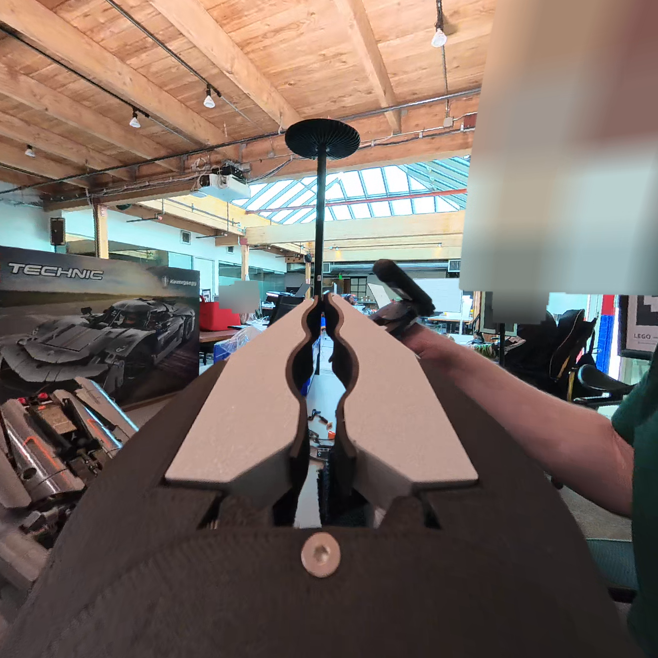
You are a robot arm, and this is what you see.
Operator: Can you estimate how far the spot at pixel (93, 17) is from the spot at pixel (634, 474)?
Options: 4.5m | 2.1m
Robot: 4.5m
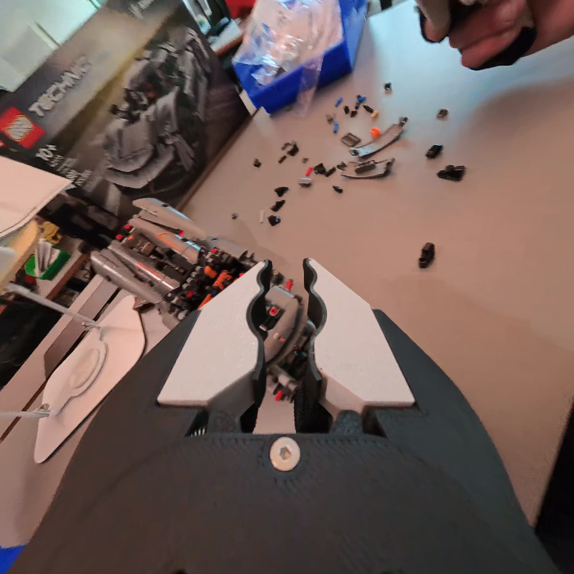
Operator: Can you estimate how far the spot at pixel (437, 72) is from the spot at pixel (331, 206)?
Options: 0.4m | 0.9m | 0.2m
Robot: 0.2m
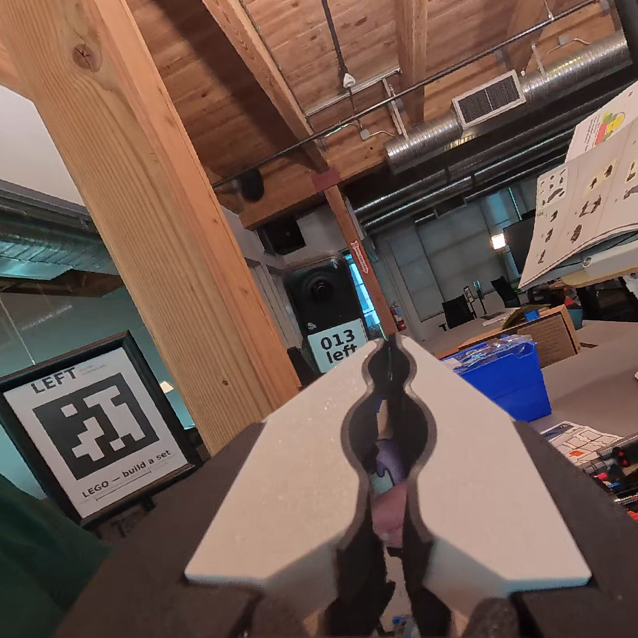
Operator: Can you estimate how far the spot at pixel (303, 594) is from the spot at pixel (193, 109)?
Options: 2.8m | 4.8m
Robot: 4.8m
